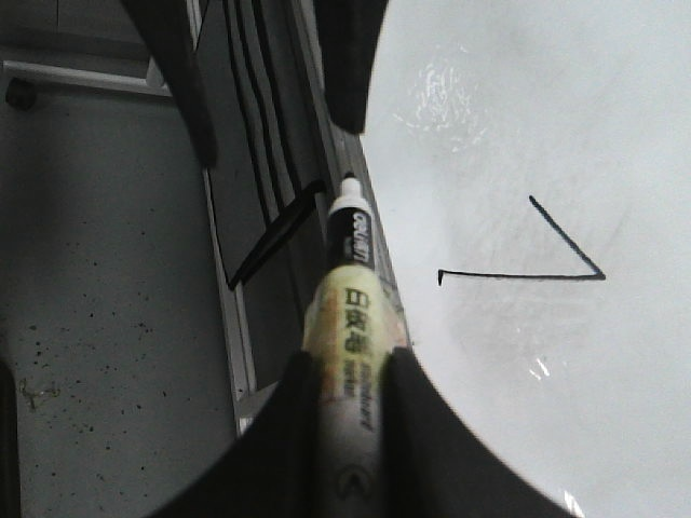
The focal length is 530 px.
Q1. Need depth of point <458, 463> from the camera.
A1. 2.8 in

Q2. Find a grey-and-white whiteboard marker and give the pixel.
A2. <348, 325>

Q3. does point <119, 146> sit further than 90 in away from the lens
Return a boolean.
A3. false

